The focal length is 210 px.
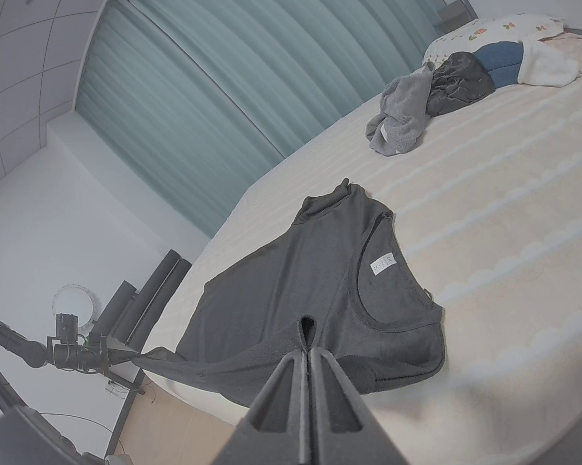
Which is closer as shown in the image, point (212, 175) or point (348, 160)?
point (348, 160)

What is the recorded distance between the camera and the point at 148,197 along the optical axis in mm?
2319

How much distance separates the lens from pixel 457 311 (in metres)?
0.144

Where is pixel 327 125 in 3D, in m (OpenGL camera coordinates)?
(0.277, 0.844, -1.531)

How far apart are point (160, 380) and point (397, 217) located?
2.448 ft

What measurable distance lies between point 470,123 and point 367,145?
0.302 m

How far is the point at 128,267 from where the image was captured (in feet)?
6.381

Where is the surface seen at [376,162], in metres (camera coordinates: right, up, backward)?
(0.194, 0.161, -0.447)

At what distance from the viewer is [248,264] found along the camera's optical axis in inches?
21.37

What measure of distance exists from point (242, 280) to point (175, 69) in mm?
1980

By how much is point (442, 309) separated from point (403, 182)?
24.0cm

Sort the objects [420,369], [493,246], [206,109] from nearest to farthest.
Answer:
[420,369]
[493,246]
[206,109]

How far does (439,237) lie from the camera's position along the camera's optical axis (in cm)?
21.0

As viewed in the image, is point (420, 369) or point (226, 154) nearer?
point (420, 369)

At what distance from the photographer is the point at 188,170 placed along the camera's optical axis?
212.3cm

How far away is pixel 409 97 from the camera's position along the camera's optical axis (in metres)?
0.367

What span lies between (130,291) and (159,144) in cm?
157.5

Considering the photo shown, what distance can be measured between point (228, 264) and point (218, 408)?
466mm

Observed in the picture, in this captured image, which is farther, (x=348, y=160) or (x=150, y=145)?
(x=150, y=145)

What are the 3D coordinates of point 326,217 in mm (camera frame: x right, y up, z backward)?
(71, 30, -416)

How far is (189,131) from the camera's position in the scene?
5.983 ft

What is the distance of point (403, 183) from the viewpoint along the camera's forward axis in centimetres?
32.5

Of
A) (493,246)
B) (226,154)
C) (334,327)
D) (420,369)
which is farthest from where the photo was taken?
(226,154)
